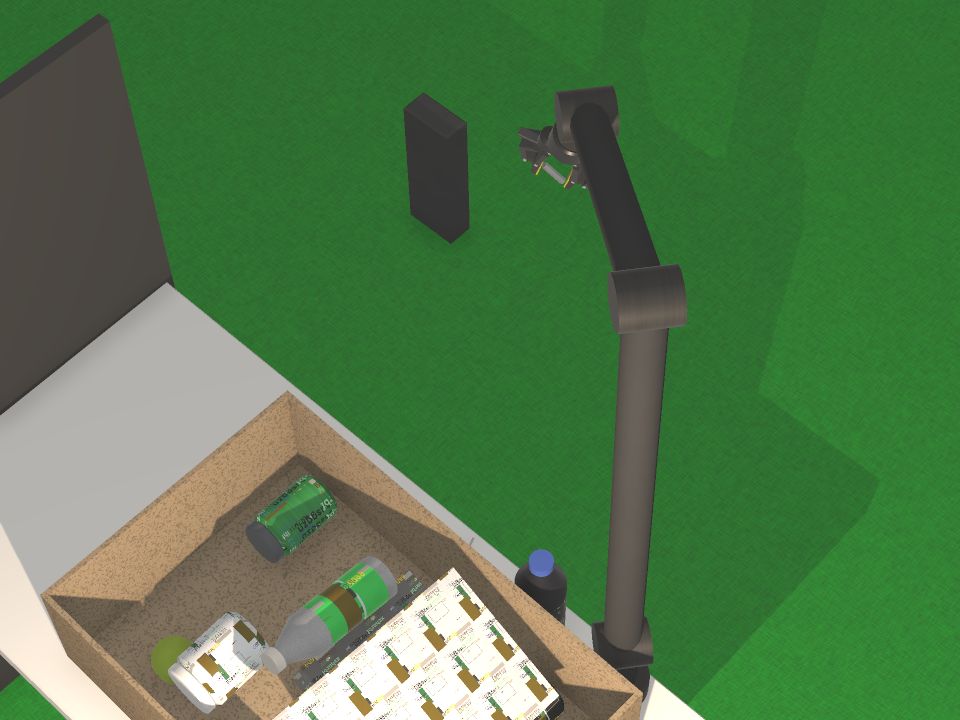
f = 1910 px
| straight-line distance the jar at column 291, row 518 to the spot at pixel column 538, row 638 | 0.36 m. |
| the spot at pixel column 653, row 471 → the bottle at column 332, row 614 length | 0.49 m. |
| the spot at pixel column 159, row 690 → the spot at pixel column 563, row 616 length | 0.51 m. |
| the jar at column 291, row 518 depth | 2.44 m. |
| distance from camera to the bottle at column 332, row 614 | 2.25 m. |
| sensor-to-spot at pixel column 295, row 147 distance | 3.69 m. |
| the spot at pixel column 563, row 616 z distance from camera | 2.36 m. |
